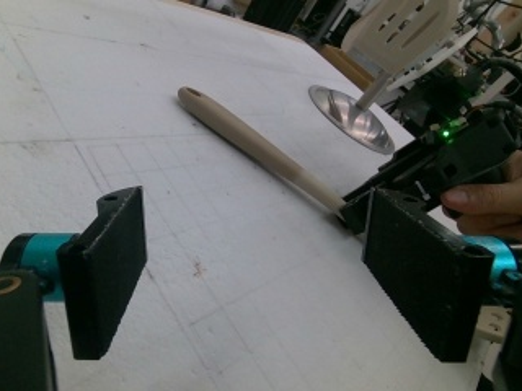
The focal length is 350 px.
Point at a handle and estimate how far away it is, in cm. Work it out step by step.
Position in the image: (227, 126)
Edge pixels: (178, 90), (339, 206)
Size in pixels = √((339 - 178)² + (206 - 90)²) = 198 px
Real size ≈ 16.1 cm
Depth = focal length · real size / size in pixels = 350 · 16.1 / 198 = 28.5 cm
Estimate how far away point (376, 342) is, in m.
0.209
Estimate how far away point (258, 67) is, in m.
0.465
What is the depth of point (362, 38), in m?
0.419
